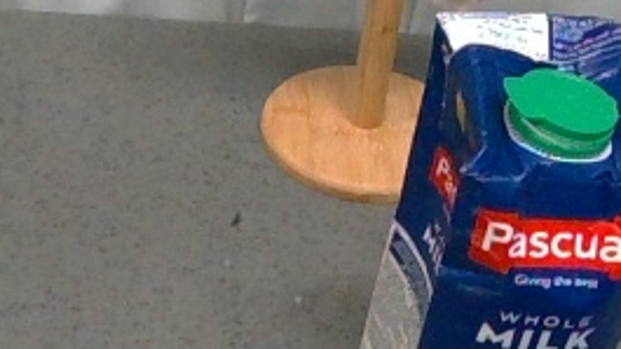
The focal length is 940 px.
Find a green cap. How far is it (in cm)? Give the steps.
Pixel: (565, 115)
Edge pixels: (507, 113), (617, 113)
Size in pixels = 617 - 507 = 110 px
Real size ≈ 3.3 cm
Distance = focal length · real size / size in pixels = 940 · 3.3 / 110 = 28.2 cm
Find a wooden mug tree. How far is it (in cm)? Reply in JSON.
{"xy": [336, 122], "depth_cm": 58.7}
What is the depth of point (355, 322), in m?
0.467
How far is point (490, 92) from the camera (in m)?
0.285
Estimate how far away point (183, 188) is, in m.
0.545
